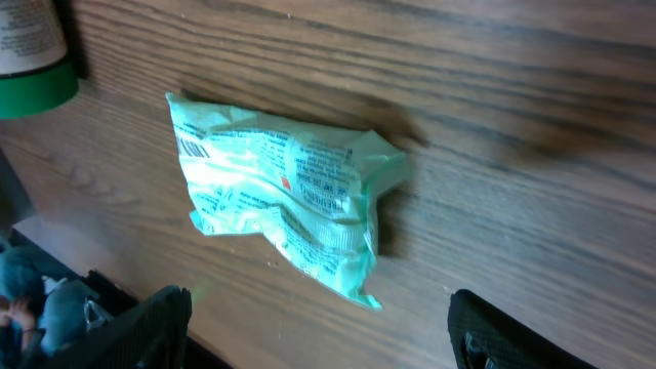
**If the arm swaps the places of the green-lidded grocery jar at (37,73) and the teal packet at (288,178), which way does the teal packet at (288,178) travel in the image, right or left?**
Left

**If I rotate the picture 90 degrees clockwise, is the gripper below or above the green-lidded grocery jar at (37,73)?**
Below

